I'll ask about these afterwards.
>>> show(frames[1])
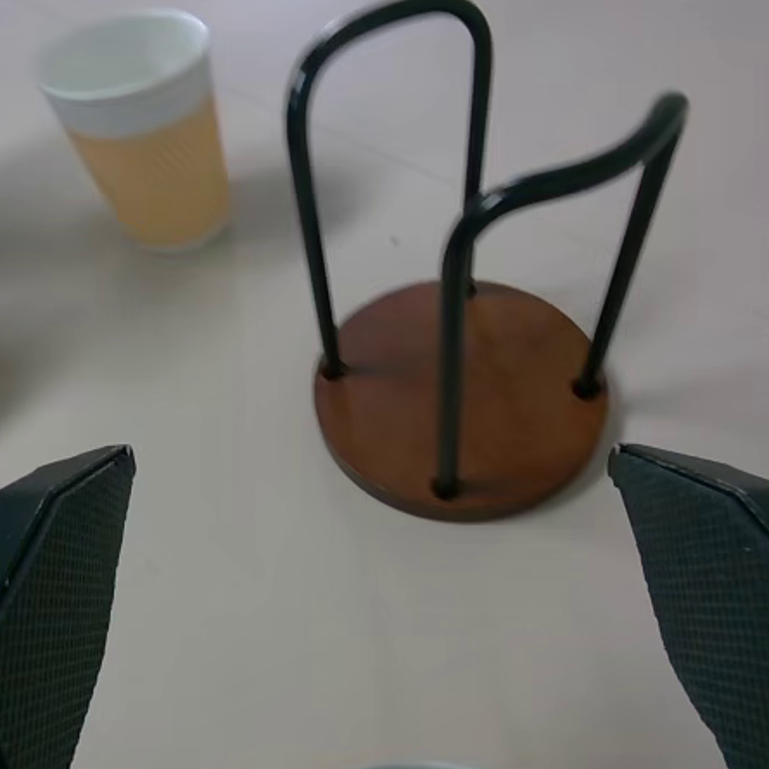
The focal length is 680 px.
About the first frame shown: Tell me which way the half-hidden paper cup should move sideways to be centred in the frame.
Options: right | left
right
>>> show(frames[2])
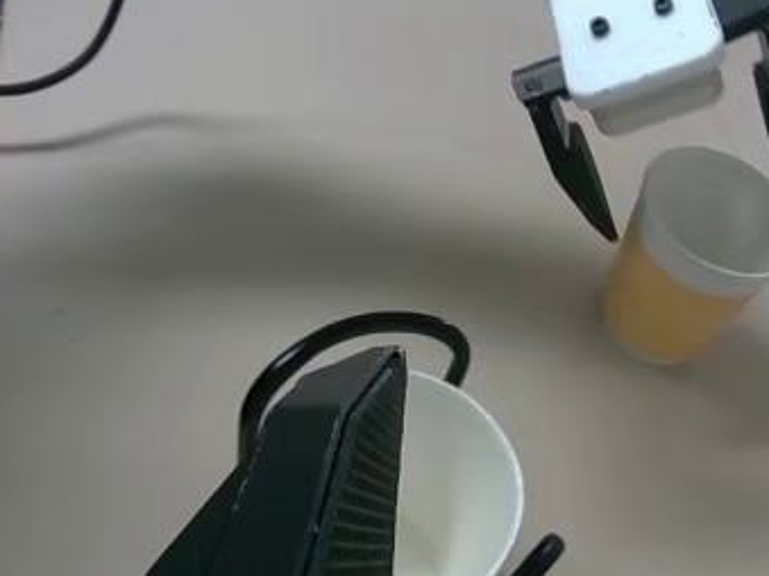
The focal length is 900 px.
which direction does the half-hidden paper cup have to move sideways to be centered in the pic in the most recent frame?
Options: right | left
left
